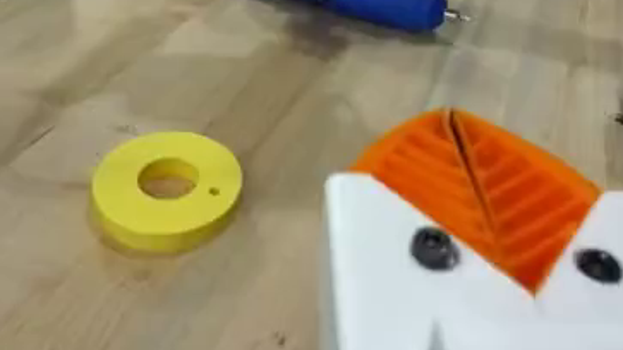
| width of the yellow disc at [155, 225] in scene | 8.4 centimetres |
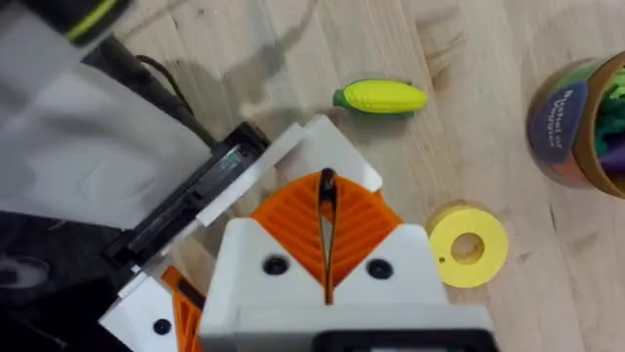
| width of the yellow vegetable at [372, 96] in scene | 3.1 centimetres |
